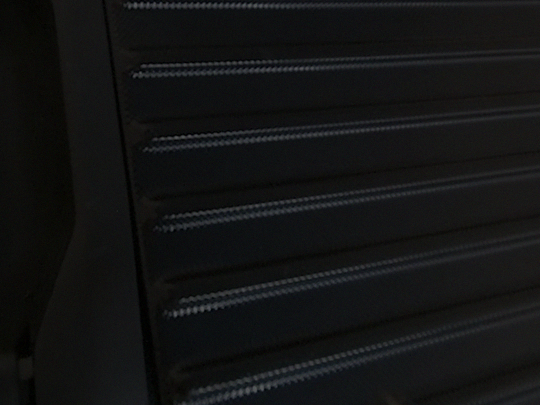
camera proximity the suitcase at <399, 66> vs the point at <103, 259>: the point at <103, 259>
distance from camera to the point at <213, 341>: 14.5 cm
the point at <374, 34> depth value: 18.5 cm
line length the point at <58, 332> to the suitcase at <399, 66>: 13.5 cm
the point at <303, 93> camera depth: 16.7 cm
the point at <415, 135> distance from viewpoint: 18.7 cm
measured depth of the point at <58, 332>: 12.7 cm
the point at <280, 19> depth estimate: 16.6 cm
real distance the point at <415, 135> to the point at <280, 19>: 5.7 cm
